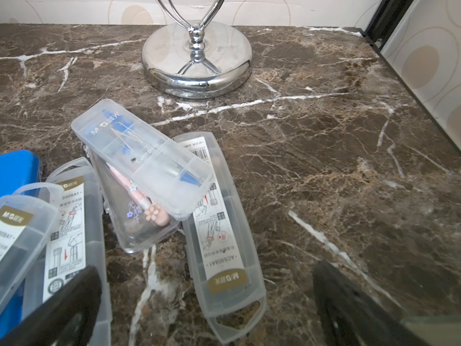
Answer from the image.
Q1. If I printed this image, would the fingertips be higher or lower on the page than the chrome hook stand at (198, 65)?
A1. Lower.

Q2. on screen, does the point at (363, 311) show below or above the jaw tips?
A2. Below.

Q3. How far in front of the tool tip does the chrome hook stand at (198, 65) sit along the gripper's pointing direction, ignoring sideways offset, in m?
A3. Approximately 0.208 metres.

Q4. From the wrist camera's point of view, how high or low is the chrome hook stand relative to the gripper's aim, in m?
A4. Up: 0.058 metres.

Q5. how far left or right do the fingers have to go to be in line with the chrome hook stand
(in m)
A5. Left: 0.010 metres.

